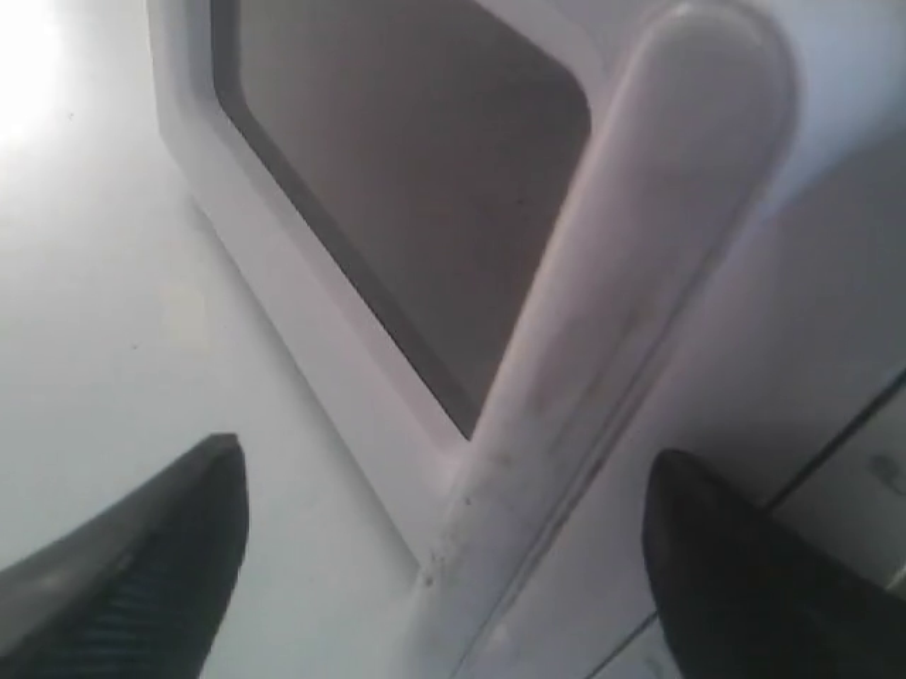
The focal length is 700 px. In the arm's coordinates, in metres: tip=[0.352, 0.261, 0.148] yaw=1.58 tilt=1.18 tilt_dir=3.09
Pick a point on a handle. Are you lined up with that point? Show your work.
Handle: pixel (623, 282)
Where the gripper would land if it went straight down: below the picture
Gap right in the picture ≈ 0.015 m
Gap up in the picture ≈ 0.004 m
Picture right, in the arm's axes = (cos(yaw), sin(yaw)) = (cos(1.58), sin(1.58)) = (-0.009, 1.000)
Picture up, in the arm's axes = (-sin(yaw), cos(yaw)) = (-1.000, -0.009)
Move = gap right × picture right + gap up × picture up = 0.015 × (-0.009, 1.000) + 0.004 × (-1.000, -0.009) = (-0.004, 0.015) m
Target = tip + move = (0.352, 0.261) + (-0.004, 0.015) = (0.348, 0.276) m
Length of the move = √((-0.004)² + 0.015²) = 0.016 m
Lined up (within 0.02 m)? 0.016 < 0.02, so yes
